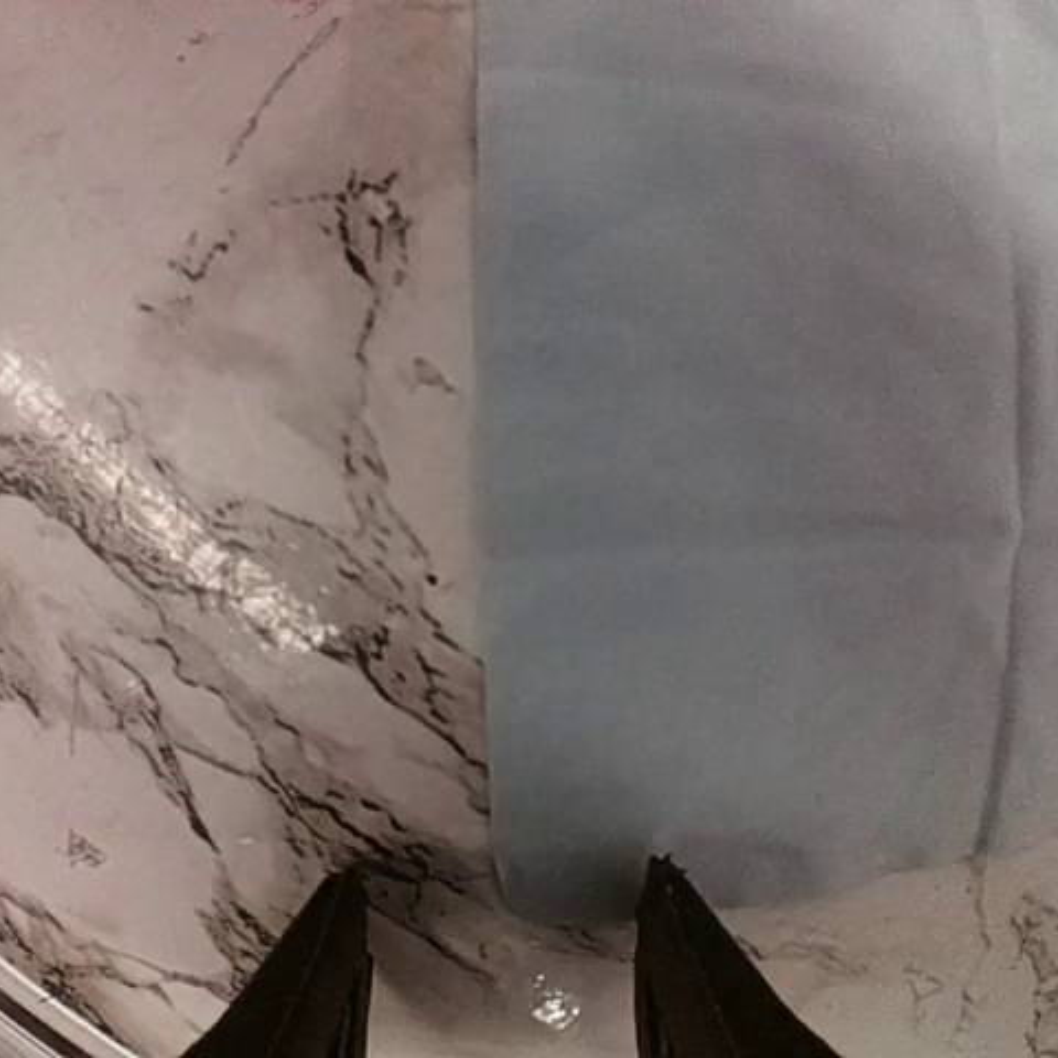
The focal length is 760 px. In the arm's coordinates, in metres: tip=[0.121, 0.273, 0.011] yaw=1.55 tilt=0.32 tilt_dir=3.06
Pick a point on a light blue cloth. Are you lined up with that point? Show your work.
Light blue cloth: at (847, 281)
Going straight down, the gripper lands at: (501, 903)
Offset right in the picture ≈ 0.043 m
Offset up in the picture ≈ 0.082 m
Picture right, in the arm's axes = (cos(yaw), sin(yaw)) = (cos(1.55), sin(1.55)) = (0.021, 1.000)
Picture up, in the arm's axes = (-sin(yaw), cos(yaw)) = (-1.000, 0.021)
Move = offset right · picture right + offset up · picture up = 0.043 · (0.021, 1.000) + 0.082 · (-1.000, 0.021) = (-0.081, 0.045) m
New position = tip + move = (0.121, 0.273) + (-0.081, 0.045) = (0.040, 0.318) m
Distance to move = √((-0.081)² + 0.045²) = 0.093 m
Lined up (within 0.02 m)? 0.093 ≥ 0.02, so no
